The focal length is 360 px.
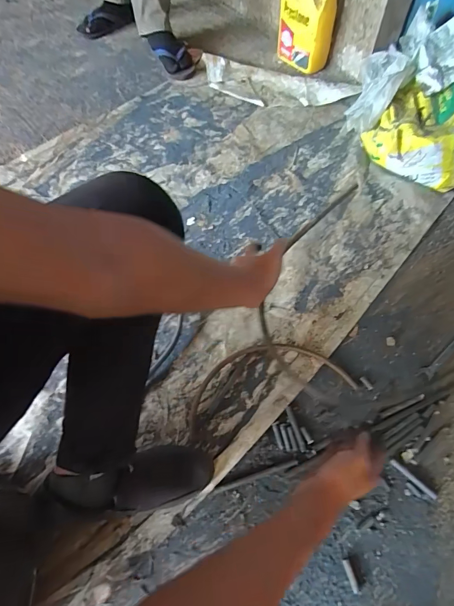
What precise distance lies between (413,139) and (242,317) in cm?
67.9

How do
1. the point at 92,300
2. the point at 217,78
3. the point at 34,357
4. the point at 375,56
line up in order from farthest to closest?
the point at 217,78
the point at 375,56
the point at 34,357
the point at 92,300

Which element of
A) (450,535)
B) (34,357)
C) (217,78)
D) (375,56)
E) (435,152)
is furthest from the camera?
(217,78)

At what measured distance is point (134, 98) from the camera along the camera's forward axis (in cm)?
121.2

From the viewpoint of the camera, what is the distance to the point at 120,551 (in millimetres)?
550

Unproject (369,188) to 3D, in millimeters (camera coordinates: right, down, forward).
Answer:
(400, -315, 1004)

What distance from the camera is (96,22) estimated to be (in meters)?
1.464

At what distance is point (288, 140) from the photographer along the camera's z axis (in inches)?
44.19

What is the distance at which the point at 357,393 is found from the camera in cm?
69.1

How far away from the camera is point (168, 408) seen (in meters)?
0.693

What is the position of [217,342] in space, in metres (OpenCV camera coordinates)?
(-0.019, 0.089, 0.772)

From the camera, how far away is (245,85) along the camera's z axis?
1.240m

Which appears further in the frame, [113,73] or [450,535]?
[113,73]

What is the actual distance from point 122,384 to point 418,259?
748 millimetres

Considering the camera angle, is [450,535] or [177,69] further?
[177,69]

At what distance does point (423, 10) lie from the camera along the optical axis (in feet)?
3.163

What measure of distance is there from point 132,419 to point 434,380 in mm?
584

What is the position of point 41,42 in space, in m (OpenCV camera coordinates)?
(-0.685, -0.959, 1.485)

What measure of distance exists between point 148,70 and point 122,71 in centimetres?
9.7

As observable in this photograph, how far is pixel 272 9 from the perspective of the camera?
4.470ft

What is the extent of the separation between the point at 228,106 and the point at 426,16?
576mm

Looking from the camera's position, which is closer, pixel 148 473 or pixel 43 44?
pixel 148 473

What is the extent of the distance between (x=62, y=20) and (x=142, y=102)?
67.9cm
